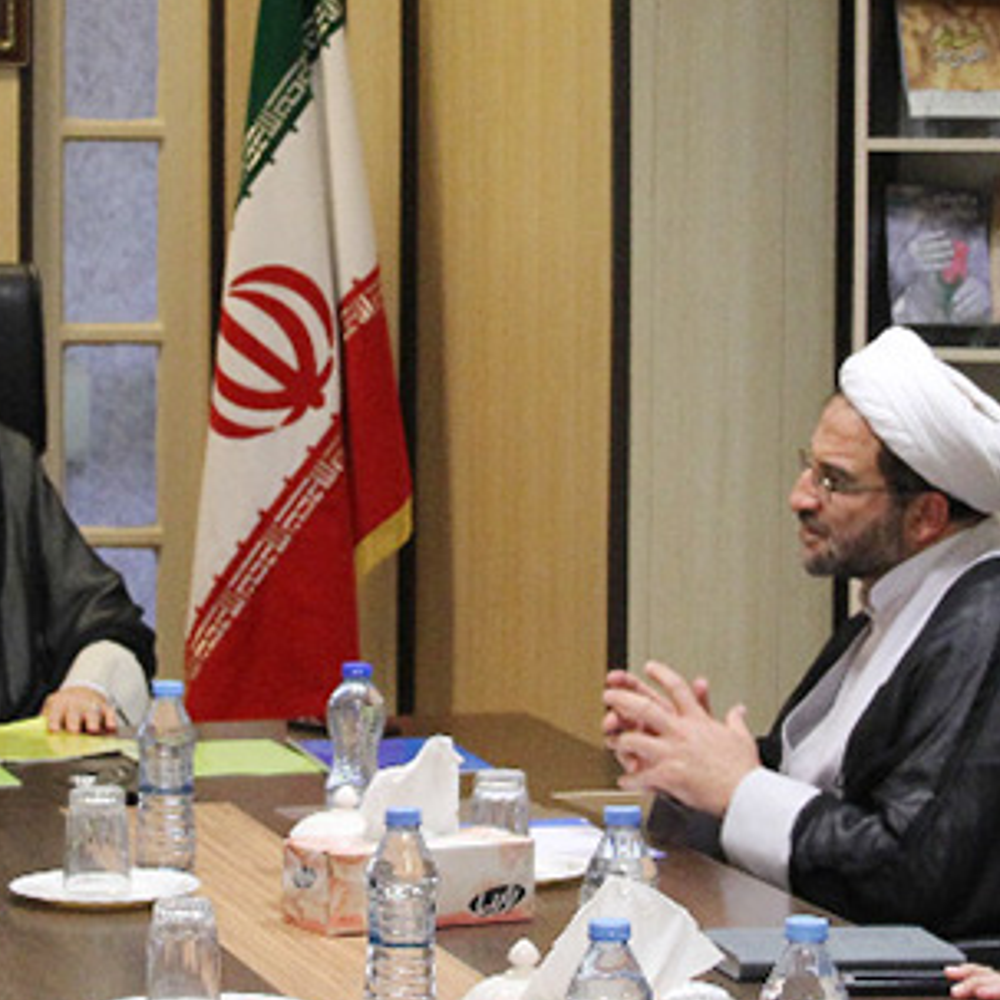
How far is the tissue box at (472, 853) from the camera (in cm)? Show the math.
Endpoints: (283, 888), (532, 878)
Physical span: about 26.1 cm
Span in pixels = sqrt((532 - 283)^2 + (888 - 878)^2) = 249 px
Focal length: about 3140 px
Depth = focal length * physical span / span in pixels = 3140 * 26.1 / 249 = 329.1 cm
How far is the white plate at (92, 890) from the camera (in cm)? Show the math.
Endpoints: (7, 891), (199, 888)
Physical span: about 21.0 cm
Span in pixels = sqrt((199 - 7)^2 + (891 - 888)^2) = 192 px
Depth = focal length * physical span / span in pixels = 3140 * 21.0 / 192 = 343.4 cm
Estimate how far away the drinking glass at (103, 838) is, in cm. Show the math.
Endpoints: (101, 782), (97, 899)
Physical span: about 13.0 cm
Span in pixels = sqrt((101 - 97)^2 + (899 - 782)^2) = 117 px
Depth = focal length * physical span / span in pixels = 3140 * 13.0 / 117 = 348.9 cm
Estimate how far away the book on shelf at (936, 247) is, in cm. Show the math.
Endpoints: (933, 186), (933, 327)
Physical span: about 25.9 cm
Span in pixels = 327 - 186 = 141 px
Depth = focal length * physical span / span in pixels = 3140 * 25.9 / 141 = 576.8 cm
